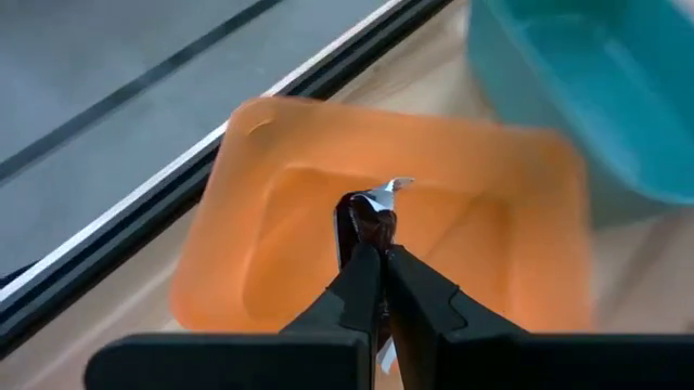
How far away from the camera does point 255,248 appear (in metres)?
0.231

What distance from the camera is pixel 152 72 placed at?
141.7 cm

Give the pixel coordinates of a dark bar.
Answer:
[372, 222]

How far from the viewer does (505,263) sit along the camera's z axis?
223mm

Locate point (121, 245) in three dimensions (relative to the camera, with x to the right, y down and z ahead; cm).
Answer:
(-14.6, 3.0, 22.3)

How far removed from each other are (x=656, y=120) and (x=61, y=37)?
6.694 feet

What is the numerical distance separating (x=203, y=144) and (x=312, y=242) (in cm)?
11.0

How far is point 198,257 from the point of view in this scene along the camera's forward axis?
0.564 feet

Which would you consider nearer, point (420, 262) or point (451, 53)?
point (420, 262)

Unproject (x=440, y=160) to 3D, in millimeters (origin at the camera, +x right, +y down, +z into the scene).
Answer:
(56, -23, 217)

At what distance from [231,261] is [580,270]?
187 millimetres

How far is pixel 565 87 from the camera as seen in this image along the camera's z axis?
0.267m

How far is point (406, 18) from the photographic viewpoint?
28.2cm

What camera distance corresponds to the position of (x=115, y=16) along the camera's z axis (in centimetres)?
154.1

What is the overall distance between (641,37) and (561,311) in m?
0.227

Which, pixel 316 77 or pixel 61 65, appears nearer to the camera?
pixel 316 77

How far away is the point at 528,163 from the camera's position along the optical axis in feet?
0.648
